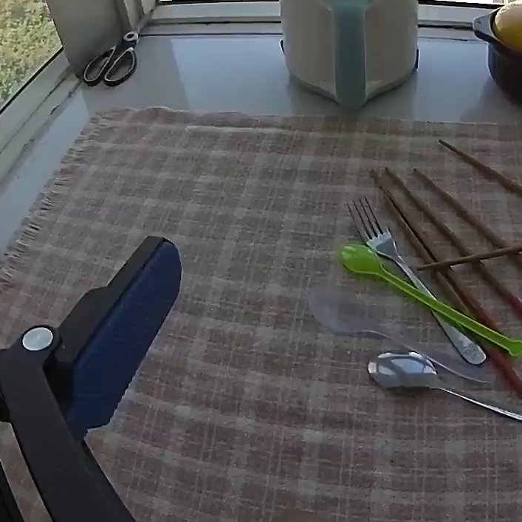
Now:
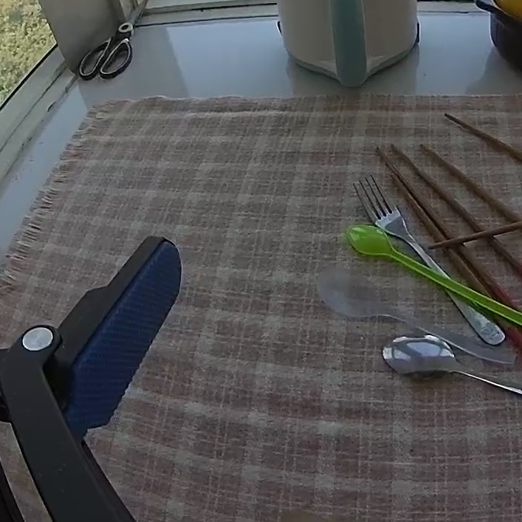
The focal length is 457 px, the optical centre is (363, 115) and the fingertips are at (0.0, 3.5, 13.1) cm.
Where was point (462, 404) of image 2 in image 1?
[442, 419]
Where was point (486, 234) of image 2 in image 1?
[473, 258]
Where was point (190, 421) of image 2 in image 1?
[180, 423]
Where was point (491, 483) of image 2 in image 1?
[467, 496]
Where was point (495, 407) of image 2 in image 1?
[474, 424]
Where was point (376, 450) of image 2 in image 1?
[357, 459]
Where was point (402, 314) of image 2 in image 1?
[388, 331]
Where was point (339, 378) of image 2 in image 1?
[325, 389]
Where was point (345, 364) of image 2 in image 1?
[331, 376]
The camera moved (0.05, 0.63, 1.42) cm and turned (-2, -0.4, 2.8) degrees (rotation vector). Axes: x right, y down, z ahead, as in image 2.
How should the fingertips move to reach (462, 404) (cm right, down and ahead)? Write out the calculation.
In image 1: (442, 419)
Lens distortion: too large to triangulate
Estimated depth ≈ 25.3 cm
Right of the camera ≈ 6.6 cm
Down from the camera ≈ 19.1 cm
Offset = (right, down, depth) - fingertips = (6.6, 19.1, 25.3) - (0.0, 3.5, 13.1) = (6.6, 15.6, 12.2) cm
Is that point where the fingertips would close? no
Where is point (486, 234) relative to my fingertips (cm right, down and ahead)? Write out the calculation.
In image 1: (473, 258)
Lens distortion: small
Corrected for the turn = (473, 258) rotated by (2, 0.4, -2.8) degrees = (482, 235)
Shift in x = 482 - 486 = -4 px, too small to triangulate
Estimated depth ≈ 34.6 cm
Right of the camera ≈ 9.8 cm
Down from the camera ≈ 9.5 cm
Offset = (right, down, depth) - fingertips = (9.8, 9.5, 34.6) - (0.0, 3.5, 13.1) = (9.8, 6.0, 21.5) cm
Is that point where the fingertips would close? no
